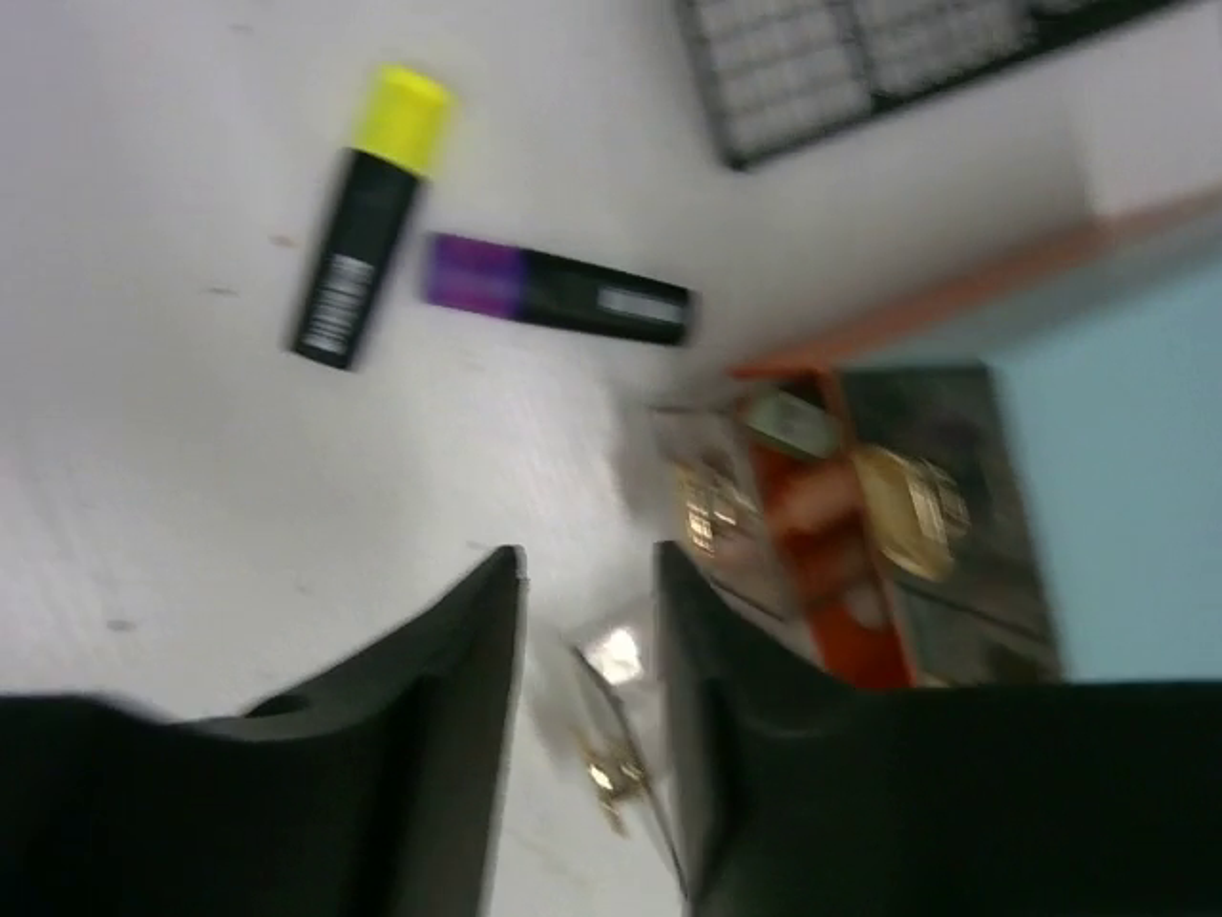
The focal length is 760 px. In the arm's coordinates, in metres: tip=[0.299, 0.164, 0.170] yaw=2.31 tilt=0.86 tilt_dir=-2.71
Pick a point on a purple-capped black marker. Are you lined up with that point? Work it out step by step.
Purple-capped black marker: at (554, 287)
Spot straight below the gripper: (472, 492)
Gap right in the picture ≈ 0.028 m
Gap up in the picture ≈ 0.076 m
Picture right, in the arm's axes = (cos(yaw), sin(yaw)) = (cos(2.31), sin(2.31)) = (-0.674, 0.739)
Picture up, in the arm's axes = (-sin(yaw), cos(yaw)) = (-0.739, -0.674)
Move = gap right × picture right + gap up × picture up = 0.028 × (-0.674, 0.739) + 0.076 × (-0.739, -0.674) = (-0.075, -0.031) m
Goal = tip + move = (0.299, 0.164) + (-0.075, -0.031) = (0.224, 0.133) m
Length of the move = √((-0.075)² + (-0.031)²) = 0.081 m
Lined up (within 0.02 m)? 0.081 ≥ 0.02, so no
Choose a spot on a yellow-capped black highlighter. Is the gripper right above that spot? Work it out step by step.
Yellow-capped black highlighter: at (363, 211)
Spot straight below the gripper: (472, 492)
Gap right in the picture ≈ -0.038 m
Gap up in the picture ≈ 0.099 m
Picture right, in the arm's axes = (cos(yaw), sin(yaw)) = (cos(2.31), sin(2.31)) = (-0.674, 0.739)
Picture up, in the arm's axes = (-sin(yaw), cos(yaw)) = (-0.739, -0.674)
Move = gap right × picture right + gap up × picture up = -0.038 × (-0.674, 0.739) + 0.099 × (-0.739, -0.674) = (-0.048, -0.095) m
Goal = tip + move = (0.299, 0.164) + (-0.048, -0.095) = (0.251, 0.069) m
Length of the move = √((-0.048)² + (-0.095)²) = 0.106 m
Lined up (within 0.02 m)? 0.106 ≥ 0.02, so no
